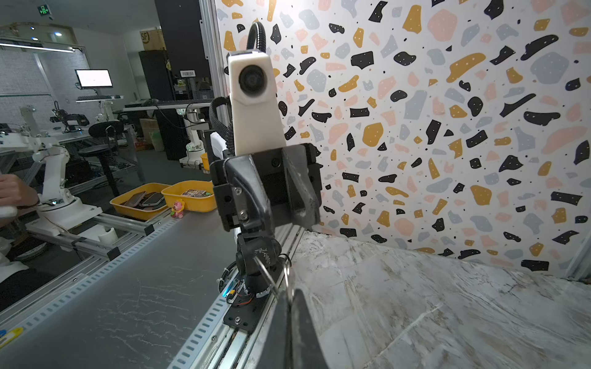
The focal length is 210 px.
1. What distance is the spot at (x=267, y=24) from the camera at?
59.5cm
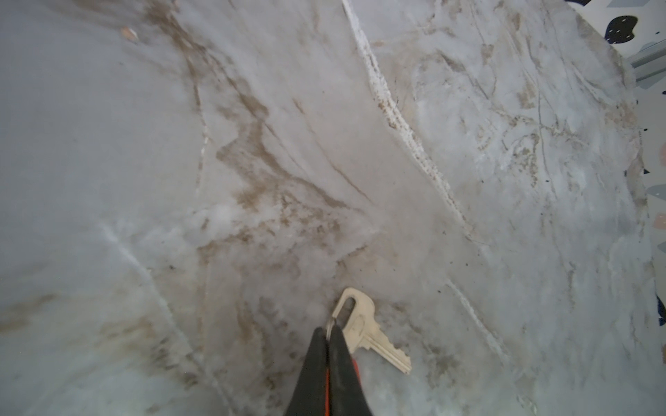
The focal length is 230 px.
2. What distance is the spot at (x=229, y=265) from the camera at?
9.2cm
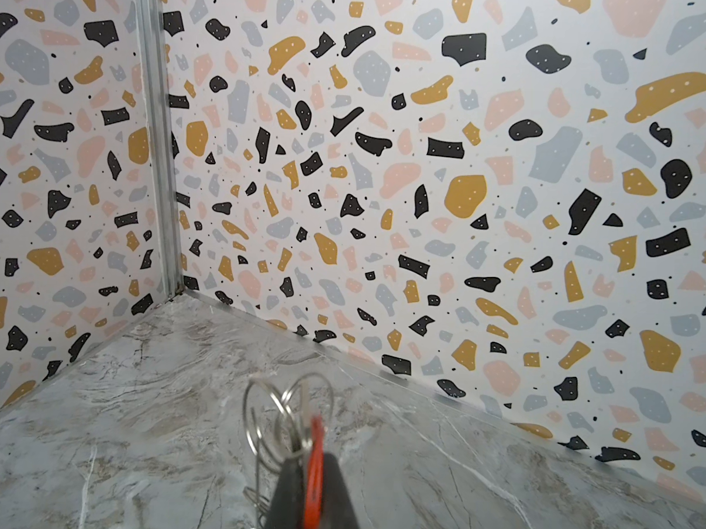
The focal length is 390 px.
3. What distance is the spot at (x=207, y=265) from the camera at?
84.5cm
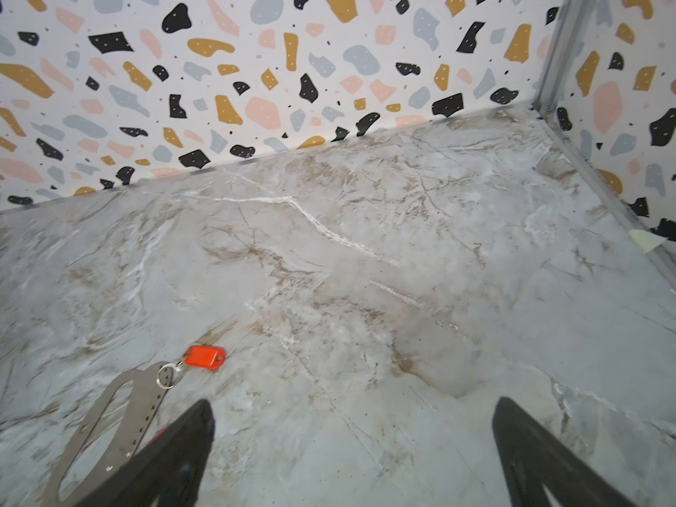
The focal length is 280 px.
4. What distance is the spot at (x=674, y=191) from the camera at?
30.9cm
